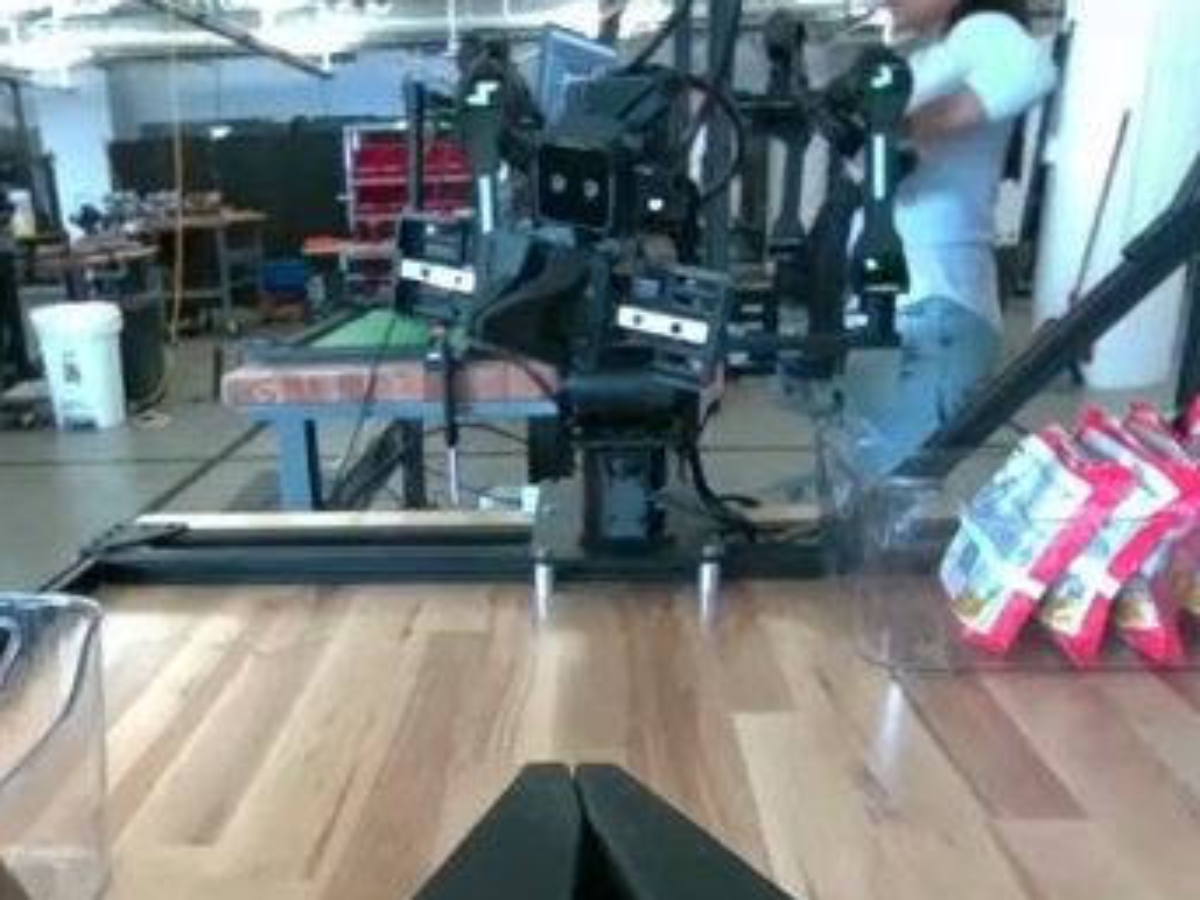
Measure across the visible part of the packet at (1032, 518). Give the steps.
Actual size: about 10.1 cm
Opposite edges: (958, 615), (1082, 454)
Size in the image = sqrt((1082 - 958)^2 + (615 - 454)^2) = 203 px
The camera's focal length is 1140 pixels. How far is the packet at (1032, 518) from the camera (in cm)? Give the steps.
Depth = focal length * actual size / size in the image = 1140 * 10.1 / 203 = 56.7 cm
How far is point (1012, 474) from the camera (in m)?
0.645
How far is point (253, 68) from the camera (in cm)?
524.0
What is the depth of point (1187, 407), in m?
0.686
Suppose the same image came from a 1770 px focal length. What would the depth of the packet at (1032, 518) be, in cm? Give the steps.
Depth = focal length * actual size / size in the image = 1770 * 10.1 / 203 = 88.1 cm
